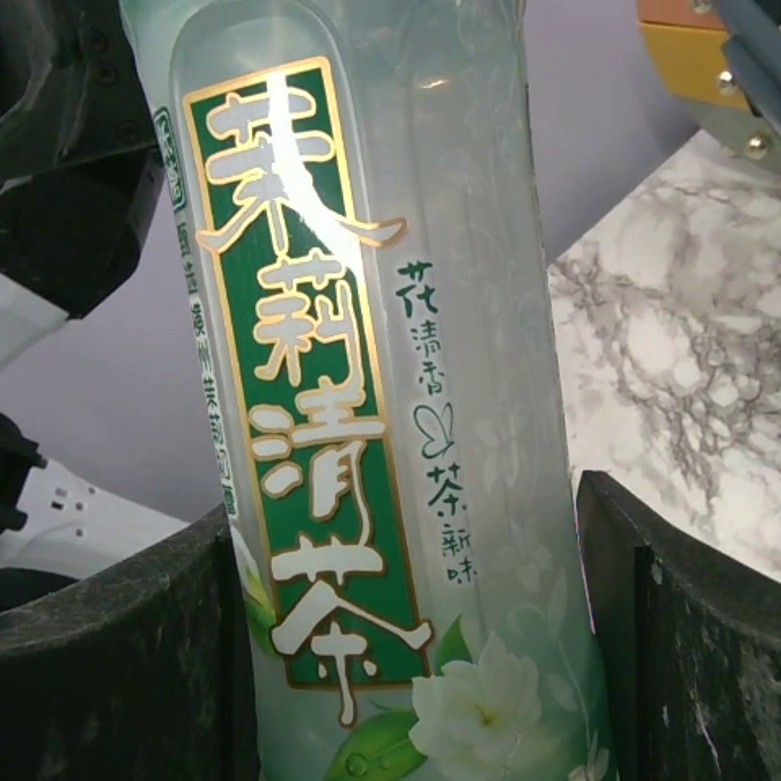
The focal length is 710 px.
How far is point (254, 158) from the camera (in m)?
0.09
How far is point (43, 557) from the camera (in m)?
0.47
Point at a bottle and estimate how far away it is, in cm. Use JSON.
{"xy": [337, 106], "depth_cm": 8.6}
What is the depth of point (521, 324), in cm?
9.7
